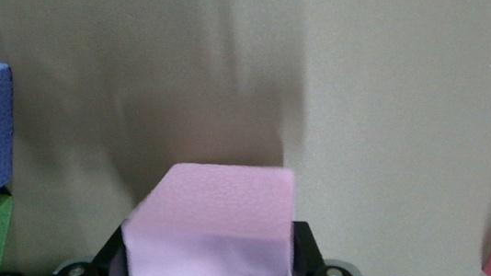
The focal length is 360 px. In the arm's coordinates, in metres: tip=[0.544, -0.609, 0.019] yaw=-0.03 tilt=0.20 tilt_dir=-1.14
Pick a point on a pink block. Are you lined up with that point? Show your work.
Pink block: pixel (212, 242)
Spot straight below the gripper: (215, 247)
Offset right in the image ≈ -0.001 m
Offset up in the image ≈ 0.028 m
Image right, in the arm's axes = (cos(yaw), sin(yaw)) = (cos(-0.03), sin(-0.03)) = (1.000, -0.030)
Image up, in the arm's axes = (-sin(yaw), cos(yaw)) = (0.030, 1.000)
Move = offset right · image right + offset up · image up = -0.001 · (1.000, -0.030) + 0.028 · (0.030, 1.000) = (0.000, 0.028) m
Target = tip + move = (0.544, -0.609) + (0.000, 0.028) = (0.544, -0.581) m
Length of the move = √(0.000² + 0.028²) = 0.028 m
Lined up (within 0.02 m)? 0.028 ≥ 0.02, so no
